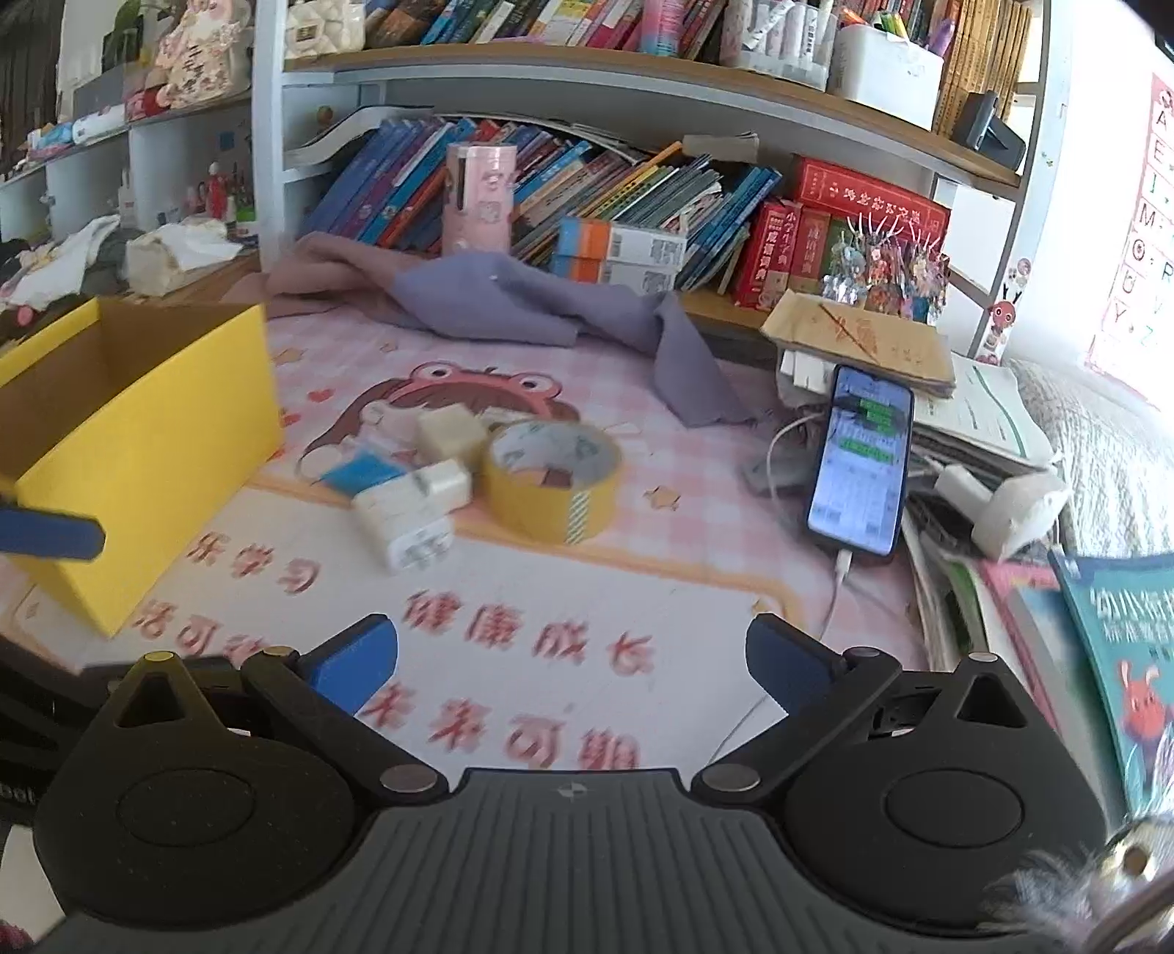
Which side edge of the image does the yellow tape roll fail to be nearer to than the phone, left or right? Right.
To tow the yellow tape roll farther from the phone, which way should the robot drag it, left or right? Left.
